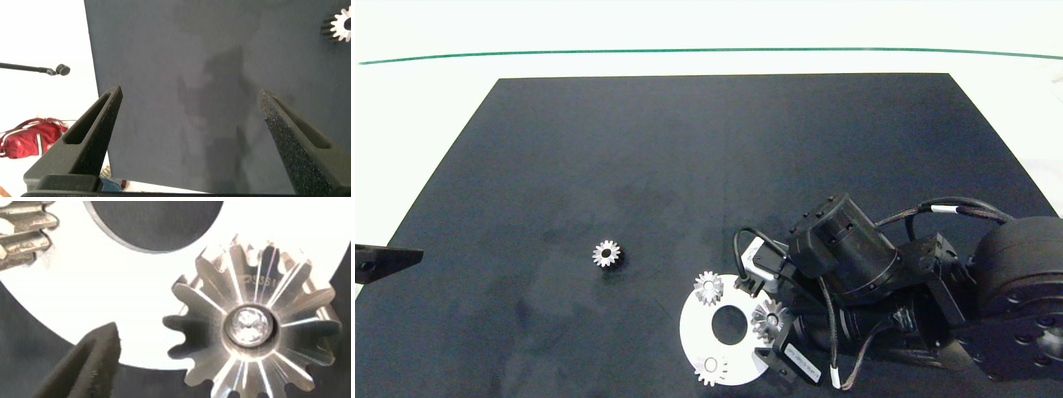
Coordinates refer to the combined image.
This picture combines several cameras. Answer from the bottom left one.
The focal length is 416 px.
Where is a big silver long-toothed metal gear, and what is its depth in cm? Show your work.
Pixel: (253, 321)
Edge pixels: (237, 391), (269, 245)
Apparent span = sqrt((269 - 237)**2 + (391 - 245)**2) = 149 px
True span ~ 4.1 cm
Depth = focal length * true span / apparent span = 416 * 4.1 / 149 = 11.4 cm
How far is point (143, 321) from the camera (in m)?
0.153
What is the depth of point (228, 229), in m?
0.136
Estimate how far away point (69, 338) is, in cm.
15.9
